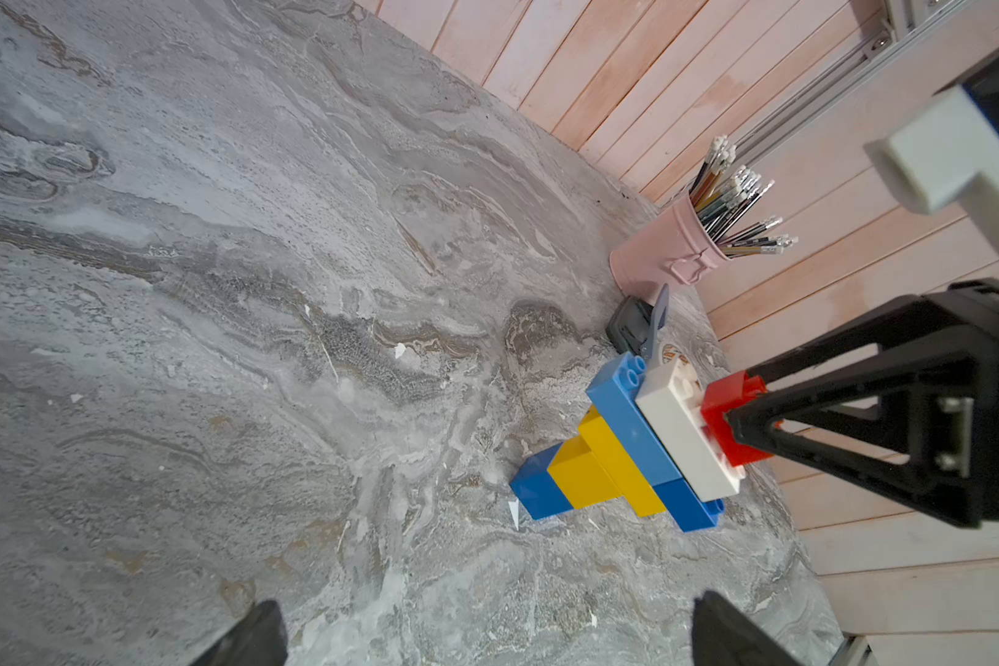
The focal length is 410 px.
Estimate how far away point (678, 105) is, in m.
0.61
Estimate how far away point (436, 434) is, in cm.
27.0
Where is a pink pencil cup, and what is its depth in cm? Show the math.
Position in the image: (669, 254)
Opposite edges: (643, 228), (682, 285)
Apparent size = sqrt((682 - 643)^2 + (285 - 228)^2) = 69 px
True size ≈ 7.9 cm
Distance = focal length * true size / apparent size = 410 * 7.9 / 69 = 46.9 cm
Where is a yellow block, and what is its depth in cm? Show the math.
Position in the image: (632, 485)
Opposite edges: (584, 416), (653, 514)
Apparent size = sqrt((653 - 584)^2 + (514 - 416)^2) = 120 px
True size ≈ 6.4 cm
Distance = focal length * true size / apparent size = 410 * 6.4 / 120 = 21.9 cm
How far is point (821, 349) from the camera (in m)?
0.19
